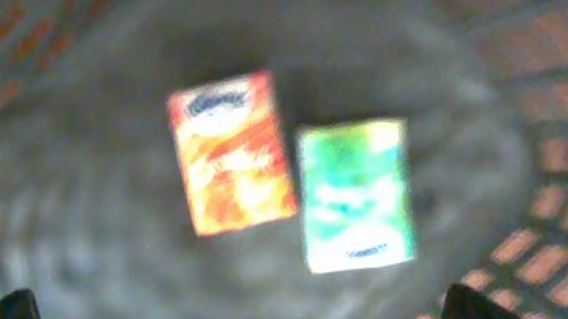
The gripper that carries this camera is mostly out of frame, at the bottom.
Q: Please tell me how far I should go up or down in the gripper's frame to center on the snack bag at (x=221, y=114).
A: down 20 mm
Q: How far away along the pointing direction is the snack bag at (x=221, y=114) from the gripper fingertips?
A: ~147 mm
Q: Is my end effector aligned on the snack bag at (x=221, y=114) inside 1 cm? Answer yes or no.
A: no
